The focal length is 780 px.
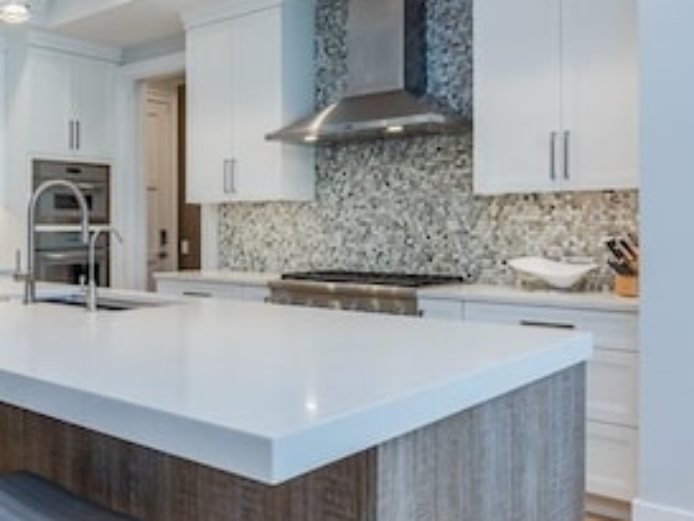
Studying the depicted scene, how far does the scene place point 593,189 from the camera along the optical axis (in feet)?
11.9

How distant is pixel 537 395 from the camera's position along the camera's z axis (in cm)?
176

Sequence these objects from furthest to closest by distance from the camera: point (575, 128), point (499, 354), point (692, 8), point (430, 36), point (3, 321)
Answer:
point (430, 36), point (575, 128), point (692, 8), point (3, 321), point (499, 354)

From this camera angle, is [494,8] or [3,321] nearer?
[3,321]

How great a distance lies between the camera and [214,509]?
144 cm

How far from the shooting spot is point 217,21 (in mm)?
4772

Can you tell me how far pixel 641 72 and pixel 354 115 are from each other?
147 centimetres

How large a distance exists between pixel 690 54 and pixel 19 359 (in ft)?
8.23

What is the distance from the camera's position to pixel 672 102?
298 centimetres

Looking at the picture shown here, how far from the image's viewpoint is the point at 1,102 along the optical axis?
5.27 meters

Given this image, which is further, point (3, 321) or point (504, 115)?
point (504, 115)

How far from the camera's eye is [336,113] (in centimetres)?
420

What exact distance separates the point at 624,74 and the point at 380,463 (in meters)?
2.73

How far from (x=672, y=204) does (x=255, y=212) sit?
280 cm

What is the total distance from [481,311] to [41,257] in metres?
3.24

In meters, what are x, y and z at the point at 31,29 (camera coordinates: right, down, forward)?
(-2.20, -1.62, 5.13)

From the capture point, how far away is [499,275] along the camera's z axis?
13.6 feet

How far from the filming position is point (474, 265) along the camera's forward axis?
4.25 metres

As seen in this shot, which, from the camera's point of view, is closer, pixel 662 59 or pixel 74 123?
pixel 662 59

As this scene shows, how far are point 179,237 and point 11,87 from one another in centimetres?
209

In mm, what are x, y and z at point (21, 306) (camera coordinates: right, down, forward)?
(-1047, 148, 2377)

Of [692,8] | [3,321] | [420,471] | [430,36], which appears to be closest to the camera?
[420,471]

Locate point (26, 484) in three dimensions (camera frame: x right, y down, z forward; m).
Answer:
(-0.68, 0.48, 1.59)
